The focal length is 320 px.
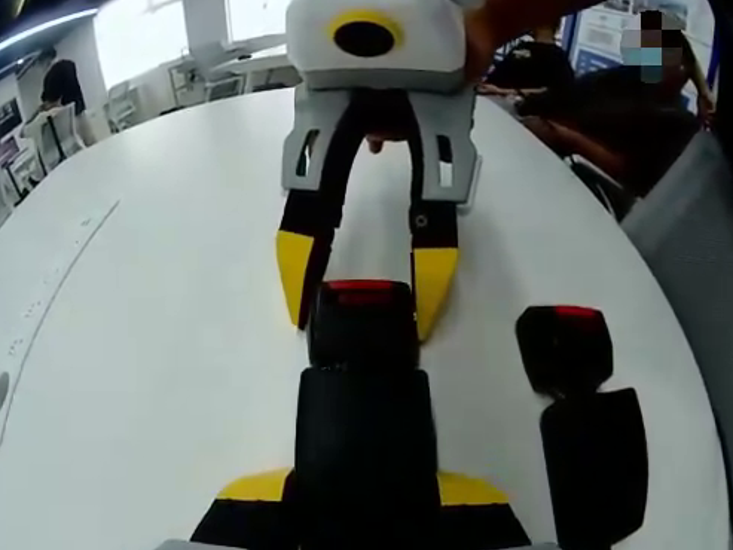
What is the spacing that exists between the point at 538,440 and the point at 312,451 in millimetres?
110

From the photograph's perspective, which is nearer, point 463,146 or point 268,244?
point 463,146

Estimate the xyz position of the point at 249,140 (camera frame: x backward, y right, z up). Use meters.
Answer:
(-0.364, -0.149, 0.181)

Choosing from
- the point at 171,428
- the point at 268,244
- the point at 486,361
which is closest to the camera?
the point at 171,428

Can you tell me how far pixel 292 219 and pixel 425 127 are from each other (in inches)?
3.18

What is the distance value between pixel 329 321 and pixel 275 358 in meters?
0.040

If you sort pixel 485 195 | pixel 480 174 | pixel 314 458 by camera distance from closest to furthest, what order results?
1. pixel 314 458
2. pixel 485 195
3. pixel 480 174

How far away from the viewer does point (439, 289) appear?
0.145 m

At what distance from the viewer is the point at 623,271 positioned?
21.4 cm

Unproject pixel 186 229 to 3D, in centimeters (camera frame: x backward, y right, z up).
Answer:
(-23.1, -14.9, 4.3)

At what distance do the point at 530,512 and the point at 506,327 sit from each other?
10.3cm

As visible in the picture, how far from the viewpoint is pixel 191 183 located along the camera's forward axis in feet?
0.951

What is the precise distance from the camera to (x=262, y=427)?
0.413ft

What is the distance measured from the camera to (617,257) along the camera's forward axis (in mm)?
226

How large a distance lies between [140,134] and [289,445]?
703 millimetres

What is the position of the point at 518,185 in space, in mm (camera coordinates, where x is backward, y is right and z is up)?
(-293, 157, 99)

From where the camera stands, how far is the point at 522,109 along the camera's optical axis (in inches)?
32.44

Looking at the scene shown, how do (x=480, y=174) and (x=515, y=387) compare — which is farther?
(x=480, y=174)

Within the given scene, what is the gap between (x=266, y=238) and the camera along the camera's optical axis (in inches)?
8.60

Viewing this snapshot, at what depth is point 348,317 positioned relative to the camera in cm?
13.8

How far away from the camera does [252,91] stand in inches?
70.19

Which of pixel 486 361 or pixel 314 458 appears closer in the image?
pixel 314 458

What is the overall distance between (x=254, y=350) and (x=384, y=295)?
0.243 ft
